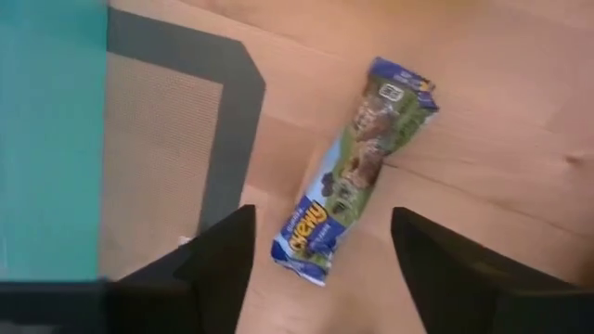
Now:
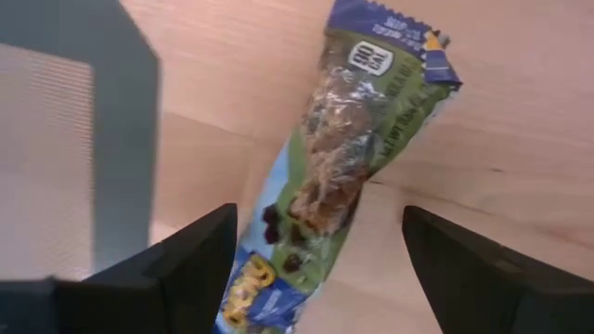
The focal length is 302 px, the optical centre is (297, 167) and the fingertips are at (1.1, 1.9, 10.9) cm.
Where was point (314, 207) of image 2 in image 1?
[356, 172]
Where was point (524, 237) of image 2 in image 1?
[481, 207]
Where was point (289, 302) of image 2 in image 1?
[333, 233]
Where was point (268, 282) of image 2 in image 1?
[322, 219]
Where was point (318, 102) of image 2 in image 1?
[361, 114]
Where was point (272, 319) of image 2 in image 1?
[321, 246]
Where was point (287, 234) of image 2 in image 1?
[336, 190]
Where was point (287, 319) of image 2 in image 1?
[330, 246]
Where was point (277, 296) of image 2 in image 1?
[326, 228]
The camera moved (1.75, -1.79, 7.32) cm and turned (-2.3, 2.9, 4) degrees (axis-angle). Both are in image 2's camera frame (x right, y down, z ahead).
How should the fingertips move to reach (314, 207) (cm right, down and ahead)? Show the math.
In image 1: (356, 172)
Lens distortion: small
With the camera's turn undone = (356, 172) rotated by (2.3, -2.9, -4) degrees = (340, 156)
Shift in y = 156 - 207 = -51 px
Pixels from centre = 156 - 167 = -11 px
Depth = (focal length * move down - pixels from centre * move ahead) / shift = (302 * (-1.79) - (-11) * 7.32) / (-51) = (-540.58 - (-80.52)) / (-51) = -460.06 / (-51) = 9.0 cm
Right of the camera = (x - centre x) * depth / focal length = (314 - 297) * 9.0 / 302 = 0.5 cm
Down from the camera = (y - centre y) * depth / focal length = (207 - 167) * 9.0 / 302 = 1.2 cm
From the fingertips = (right, down, depth) - fingertips = (0.5, 1.2, 9.0) - (1.1, 1.9, 10.9) = (-0.6, -0.7, -1.9) cm
Is that point where the fingertips would close? maybe
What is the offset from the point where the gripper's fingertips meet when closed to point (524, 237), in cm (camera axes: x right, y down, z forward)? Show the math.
In image 1: (481, 207)
Lens distortion: small
With the camera's turn undone = (481, 207) rotated by (2.3, -2.9, -4) degrees = (462, 182)
Shift in x = 462 - 524 = -62 px
Pixels from centre = 462 - 297 = 165 px
Depth = (focal length * move right - pixels from centre * move ahead) / shift = (302 * 1.75 - 165 * 7.32) / (-62) = (528.5 - 1207.8) / (-62) = -679.3 / (-62) = 11.0 cm
Right of the camera = (x - centre x) * depth / focal length = (524 - 297) * 11.0 / 302 = 8.3 cm
Down from the camera = (y - centre y) * depth / focal length = (237 - 167) * 11.0 / 302 = 2.5 cm
From the fingertips = (right, down, depth) - fingertips = (8.3, 2.5, 11.0) - (1.1, 1.9, 10.9) = (7.2, 0.6, 0.1) cm
Is that point where the fingertips would close? no
